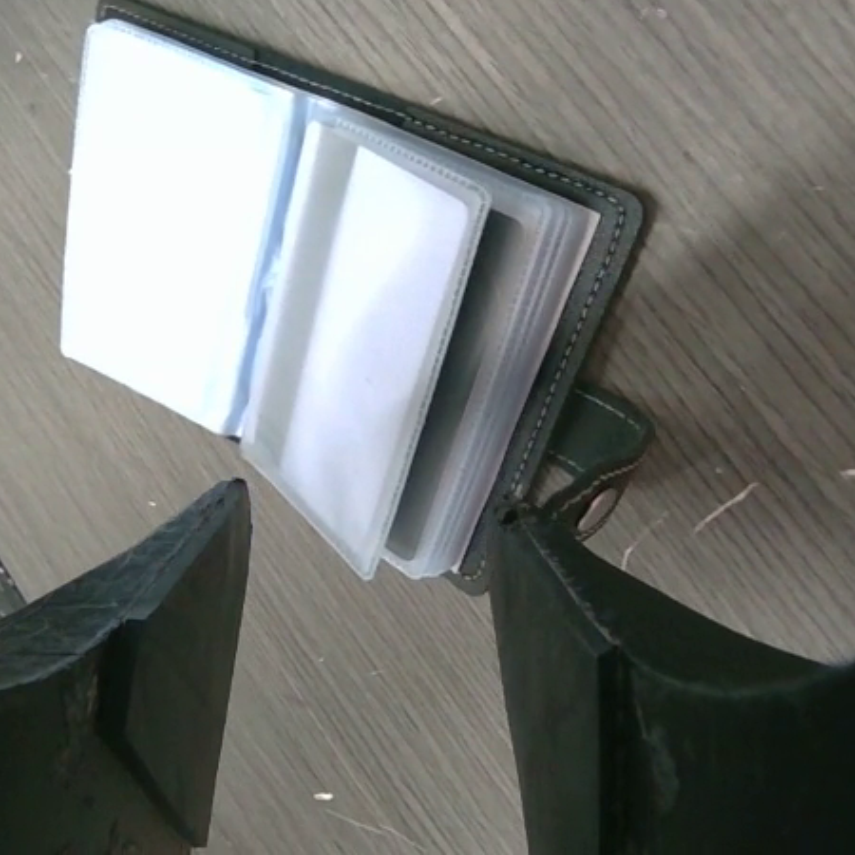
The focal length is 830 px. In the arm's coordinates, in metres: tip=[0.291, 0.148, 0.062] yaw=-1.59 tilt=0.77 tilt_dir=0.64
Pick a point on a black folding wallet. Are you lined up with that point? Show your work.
Black folding wallet: pixel (399, 255)
Spot straight below the gripper: (453, 450)
Error right in the image ≈ -0.010 m
Error up in the image ≈ 0.042 m
Image right, in the arm's axes = (cos(yaw), sin(yaw)) = (cos(-1.59), sin(-1.59)) = (-0.019, -1.000)
Image up, in the arm's axes = (-sin(yaw), cos(yaw)) = (1.000, -0.019)
Move = error right × image right + error up × image up = -0.010 × (-0.019, -1.000) + 0.042 × (1.000, -0.019) = (0.042, 0.009) m
New position = tip + move = (0.291, 0.148) + (0.042, 0.009) = (0.333, 0.157) m
Distance to move = √(0.042² + 0.009²) = 0.043 m
Lined up (within 0.02 m)? 0.043 ≥ 0.02, so no
